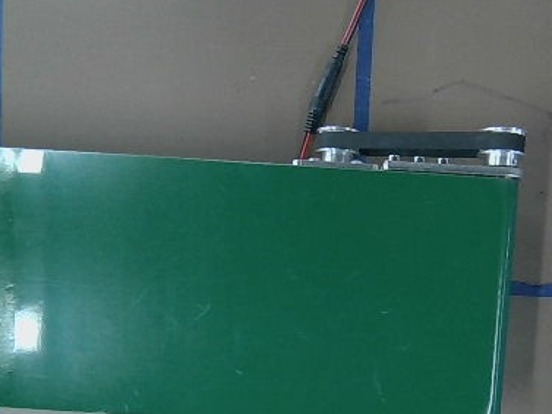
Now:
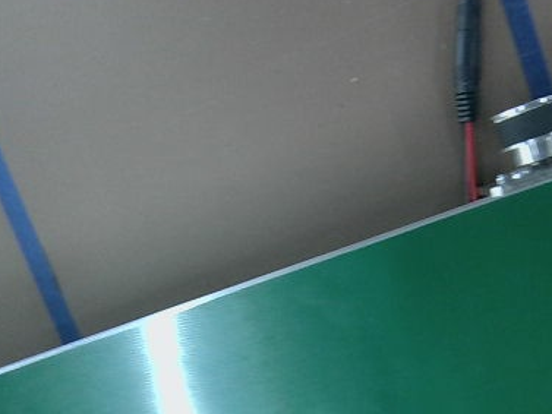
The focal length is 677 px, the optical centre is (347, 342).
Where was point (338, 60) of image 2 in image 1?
[247, 62]
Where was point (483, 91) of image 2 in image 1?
[326, 117]
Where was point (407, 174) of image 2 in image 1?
[263, 149]
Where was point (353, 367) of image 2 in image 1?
[174, 231]
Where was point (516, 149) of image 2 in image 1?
[324, 151]
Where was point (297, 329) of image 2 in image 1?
[150, 195]
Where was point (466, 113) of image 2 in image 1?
[310, 126]
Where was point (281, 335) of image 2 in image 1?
[138, 194]
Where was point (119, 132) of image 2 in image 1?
[88, 44]
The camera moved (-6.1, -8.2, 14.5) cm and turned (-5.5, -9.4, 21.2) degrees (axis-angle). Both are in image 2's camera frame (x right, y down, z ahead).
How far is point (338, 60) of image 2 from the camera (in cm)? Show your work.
Match in image 1: (247, 62)
Lens distortion: small
Without the rotation = (247, 62) rotated by (5.5, 9.4, -21.2) degrees = (247, 28)
Shift in x = 247 - 338 = -91 px
Pixels from centre = 247 - 347 = -100 px
Depth = (focal length * move right - pixels from centre * move ahead) / shift = (677 * (-6.1) - (-100) * 14.5) / (-91) = (-4129.7 - (-1450)) / (-91) = -2679.7 / (-91) = 29.4 cm
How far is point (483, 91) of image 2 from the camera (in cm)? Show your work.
Match in image 1: (326, 117)
Lens distortion: small
Without the rotation = (326, 117) rotated by (5.5, 9.4, -21.2) degrees = (341, 47)
Shift in x = 341 - 483 = -142 px
Pixels from centre = 341 - 347 = -6 px
Depth = (focal length * move right - pixels from centre * move ahead) / shift = (677 * (-6.1) - (-6) * 14.5) / (-142) = (-4129.7 - (-87)) / (-142) = -4042.7 / (-142) = 28.5 cm
